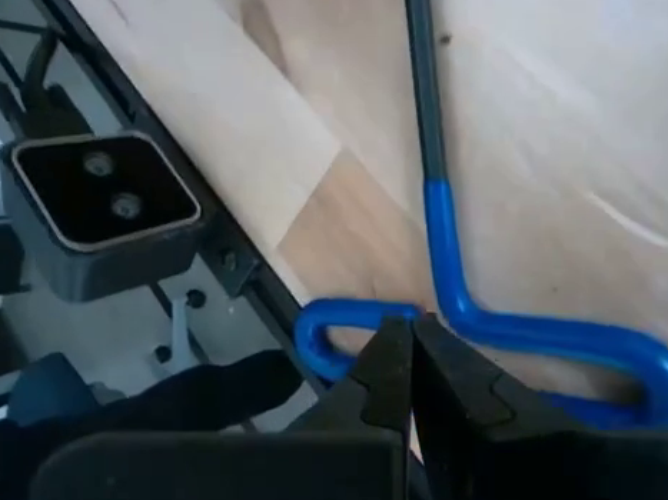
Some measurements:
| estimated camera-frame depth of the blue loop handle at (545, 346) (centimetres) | 10 |
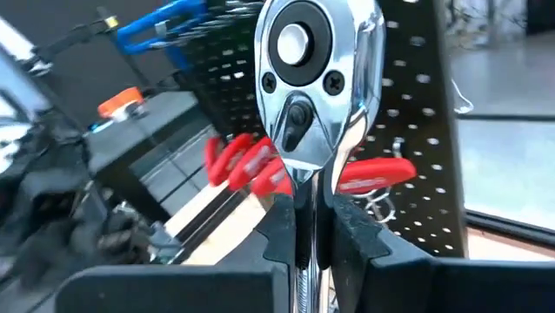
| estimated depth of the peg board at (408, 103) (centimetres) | 19 |
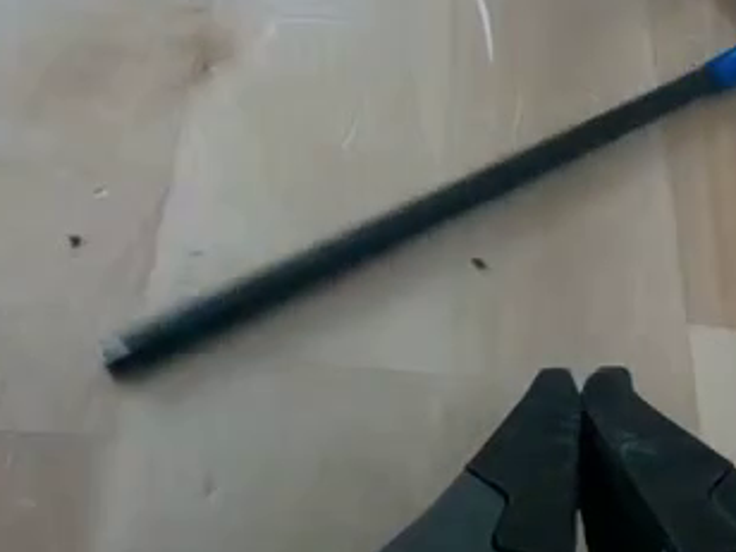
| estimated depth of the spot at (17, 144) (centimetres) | 13 |
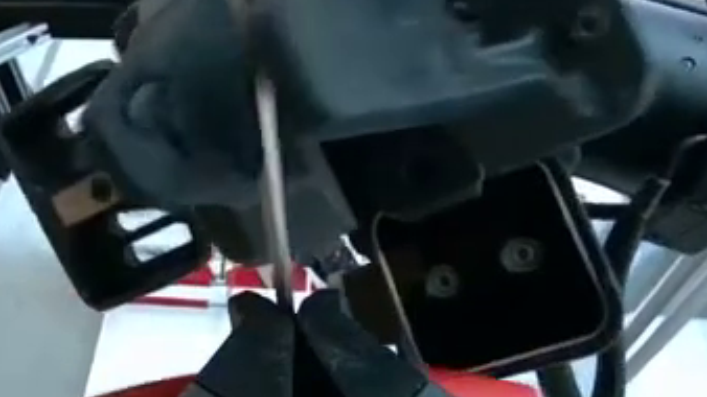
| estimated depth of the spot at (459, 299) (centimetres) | 17 |
